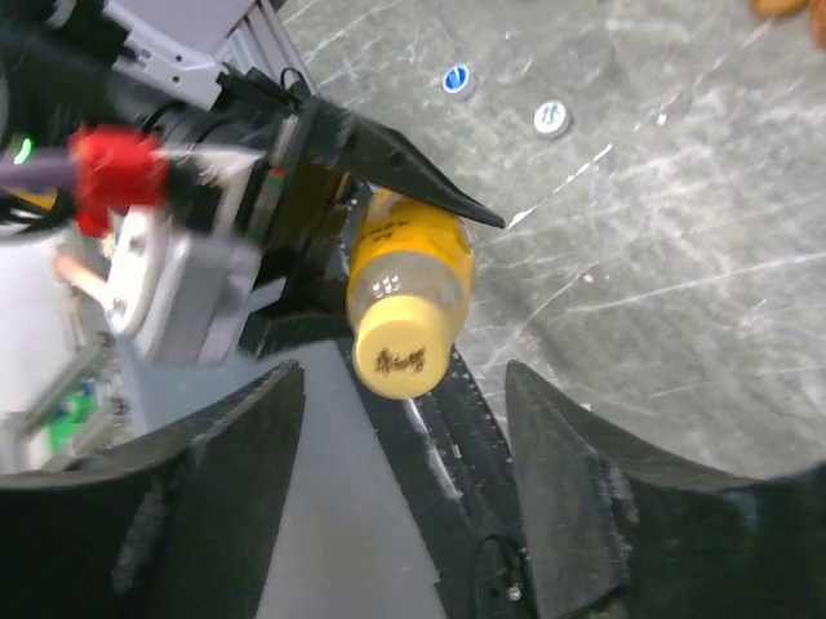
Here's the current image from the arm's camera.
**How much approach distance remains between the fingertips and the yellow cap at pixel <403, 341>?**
0.010 metres

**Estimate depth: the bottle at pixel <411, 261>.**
0.187 metres

